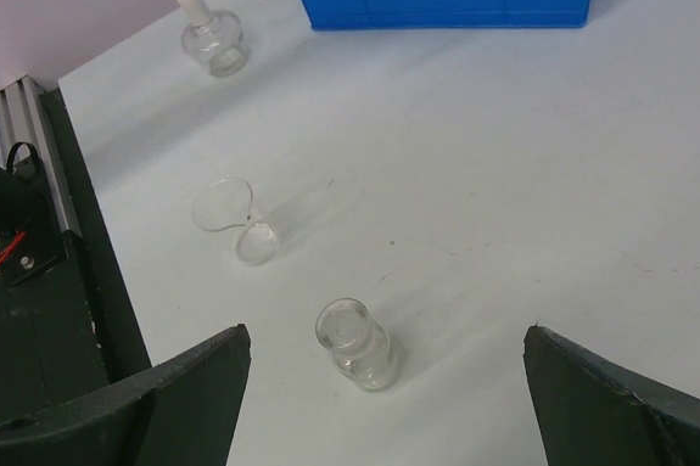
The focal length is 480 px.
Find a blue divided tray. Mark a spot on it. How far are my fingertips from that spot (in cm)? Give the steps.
Where the fingertips would meet: pixel (386, 336), depth ≈ 14.9 cm
Blue divided tray: pixel (337, 9), depth ≈ 57.6 cm
Ahead = object depth − fingertip depth = 57.6 − 14.9 = 42.7 cm
Right of the fingertips ≈ -6.3 cm
Down from the fingertips ≈ -35.1 cm
Straight-line distance = √(ahead² + right² + down²) = √(42.7² + (-6.3)² + (-35.1)²) = 55.6 cm
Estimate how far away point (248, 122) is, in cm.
56.5
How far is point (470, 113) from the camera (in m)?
0.49
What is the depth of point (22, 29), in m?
0.68
